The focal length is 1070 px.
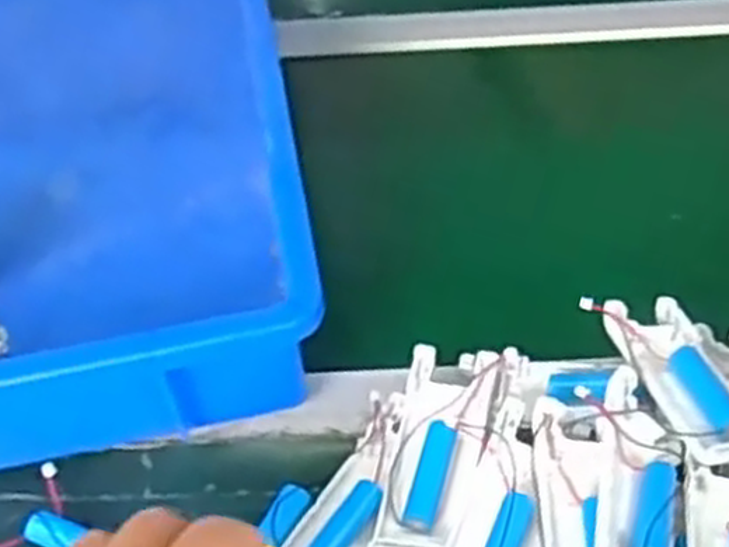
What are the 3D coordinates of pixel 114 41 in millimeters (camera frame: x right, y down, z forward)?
(-170, -160, 795)

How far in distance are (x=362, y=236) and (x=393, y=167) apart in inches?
2.42

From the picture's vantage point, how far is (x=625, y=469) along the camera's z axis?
434 millimetres

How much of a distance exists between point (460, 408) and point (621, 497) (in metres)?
0.09

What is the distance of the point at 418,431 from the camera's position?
477 millimetres

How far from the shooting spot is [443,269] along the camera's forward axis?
92.1 centimetres

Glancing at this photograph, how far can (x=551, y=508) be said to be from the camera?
43.2cm

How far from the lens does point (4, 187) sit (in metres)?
0.66

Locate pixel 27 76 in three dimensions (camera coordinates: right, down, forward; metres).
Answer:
(-0.218, -0.128, 0.760)

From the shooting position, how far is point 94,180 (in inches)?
26.24

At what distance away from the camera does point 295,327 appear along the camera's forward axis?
46.5 centimetres

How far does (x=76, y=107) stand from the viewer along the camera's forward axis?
73.0 cm

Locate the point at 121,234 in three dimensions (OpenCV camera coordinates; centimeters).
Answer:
(-13.2, -2.0, 62.6)

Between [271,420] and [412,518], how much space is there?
0.325ft

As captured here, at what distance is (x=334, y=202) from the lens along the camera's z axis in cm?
87.7
